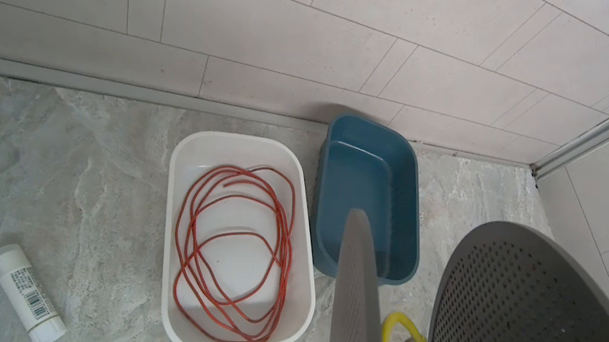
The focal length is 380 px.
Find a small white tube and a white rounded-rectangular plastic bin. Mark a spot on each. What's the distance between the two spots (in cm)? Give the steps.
Small white tube: pixel (45, 326), depth ~ 35.8 cm
White rounded-rectangular plastic bin: pixel (236, 257), depth ~ 49.2 cm
Gap in the image plane ~ 13.9 cm
Depth gap = 49.2 - 35.8 = 13.4 cm
Total distance = sqrt(gap in the image plane**2 + depth gap**2) = sqrt(13.9**2 + 13.4**2) = 19.3 cm
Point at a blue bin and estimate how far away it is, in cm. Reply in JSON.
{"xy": [366, 161], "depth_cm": 67.0}
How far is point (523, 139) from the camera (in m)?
0.855
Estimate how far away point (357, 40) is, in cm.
54.7
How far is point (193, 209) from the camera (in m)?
0.490
